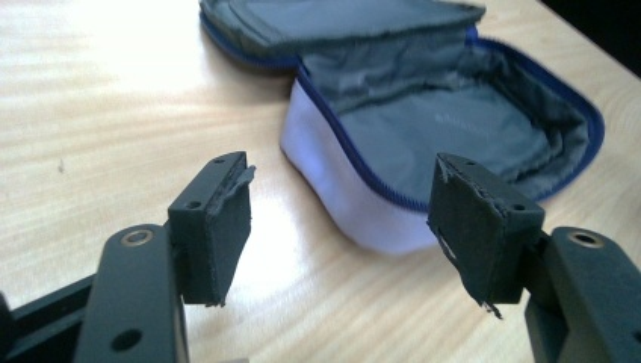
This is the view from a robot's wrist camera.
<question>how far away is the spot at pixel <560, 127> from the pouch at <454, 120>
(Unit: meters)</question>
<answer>Roughly 0.085 meters</answer>
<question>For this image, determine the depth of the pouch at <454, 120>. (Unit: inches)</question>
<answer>Roughly 9.5 inches</answer>
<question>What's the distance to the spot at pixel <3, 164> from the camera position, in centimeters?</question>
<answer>Roughly 13.9 centimeters</answer>
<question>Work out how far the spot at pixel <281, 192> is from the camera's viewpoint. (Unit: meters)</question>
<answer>Roughly 0.172 meters</answer>
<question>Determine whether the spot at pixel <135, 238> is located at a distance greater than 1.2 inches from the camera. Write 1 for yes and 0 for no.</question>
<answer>1</answer>
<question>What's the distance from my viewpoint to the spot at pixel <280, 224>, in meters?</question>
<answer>Roughly 0.161 meters</answer>
